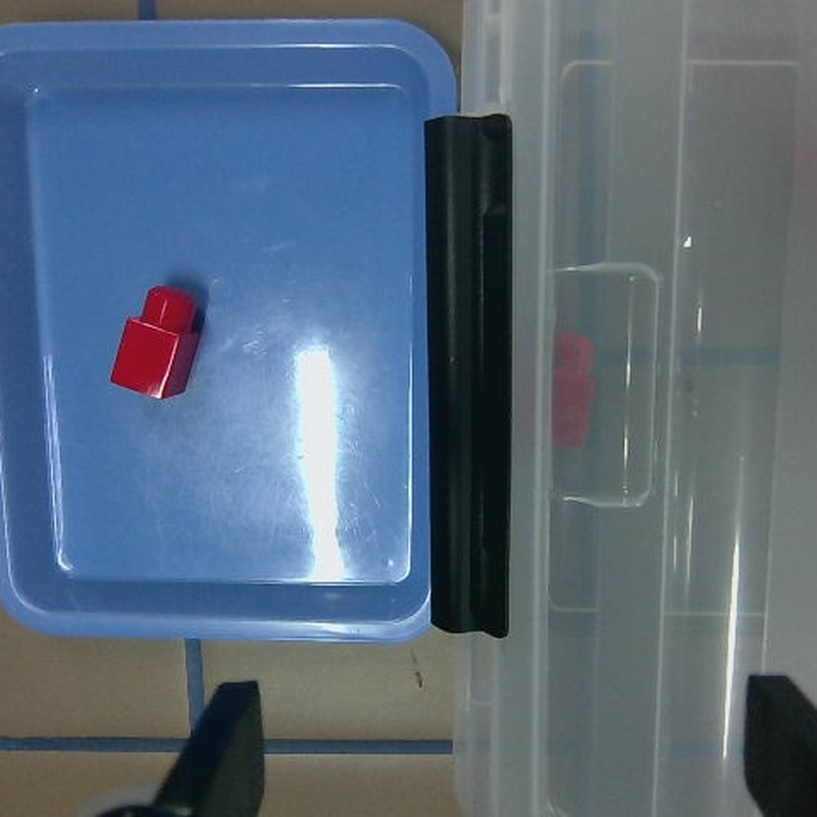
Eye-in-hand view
The length of the red block at (157, 348) is about two inches.
